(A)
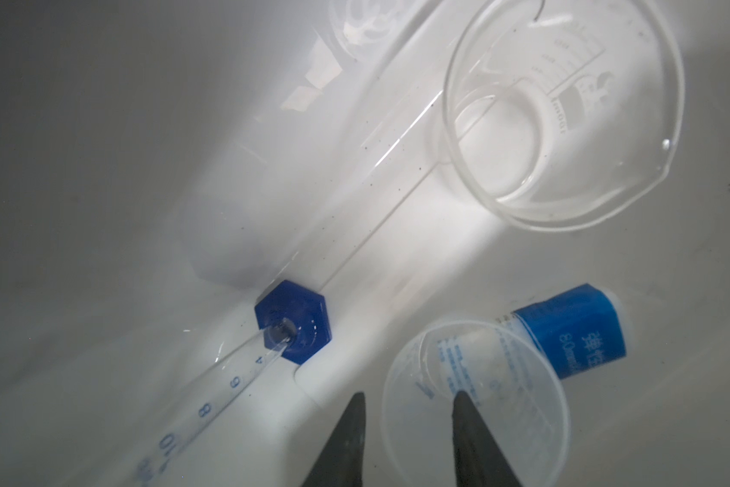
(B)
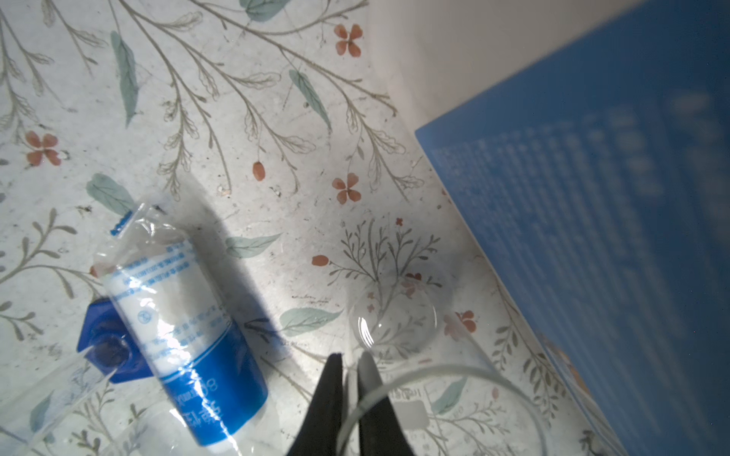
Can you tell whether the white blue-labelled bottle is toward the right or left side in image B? left
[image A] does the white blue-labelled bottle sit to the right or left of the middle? right
